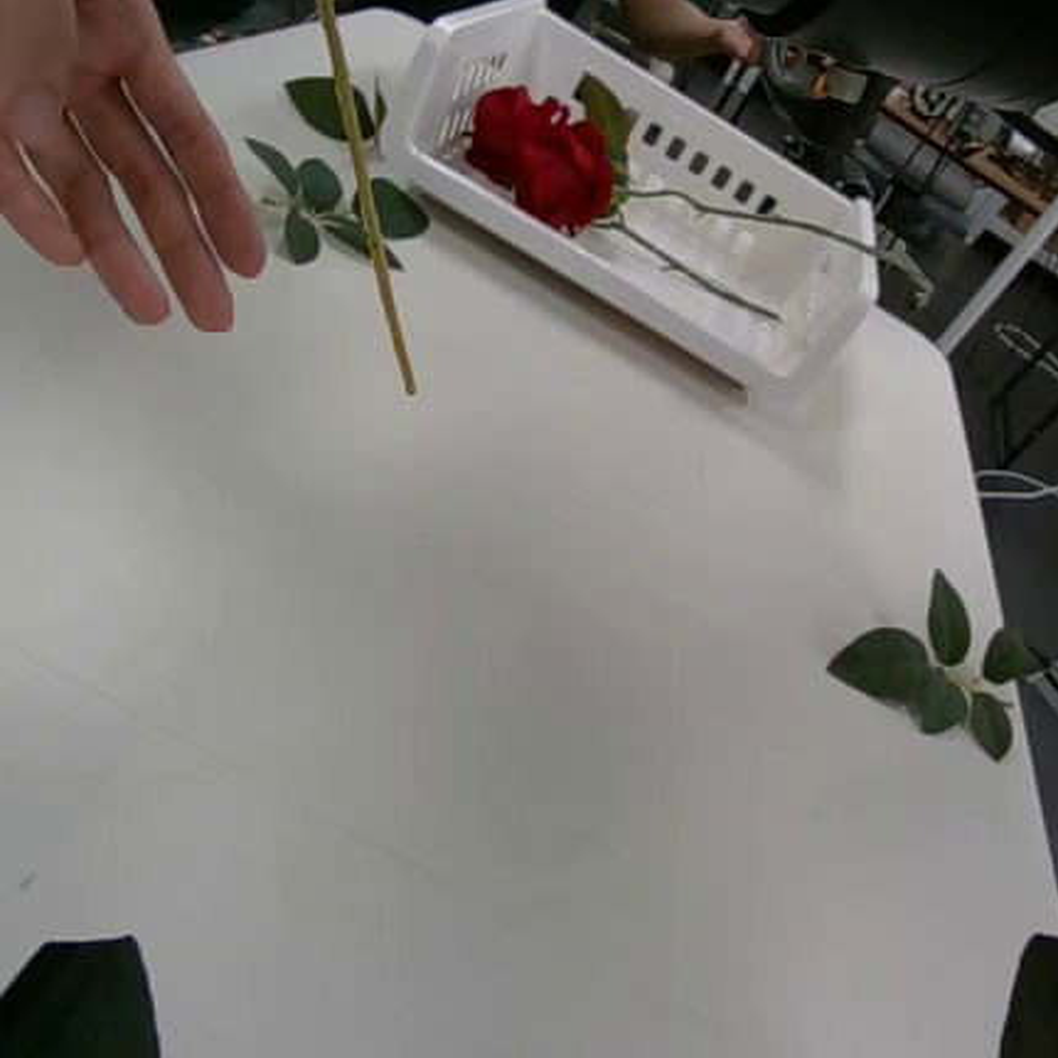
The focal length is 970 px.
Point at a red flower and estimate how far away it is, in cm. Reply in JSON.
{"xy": [554, 171], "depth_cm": 75.4}
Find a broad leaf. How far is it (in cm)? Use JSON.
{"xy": [948, 628], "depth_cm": 61.7}
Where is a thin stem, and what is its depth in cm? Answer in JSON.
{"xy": [670, 262], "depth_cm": 83.9}
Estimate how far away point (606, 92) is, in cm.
77.8
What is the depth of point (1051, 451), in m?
3.59
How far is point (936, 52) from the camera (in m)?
0.20
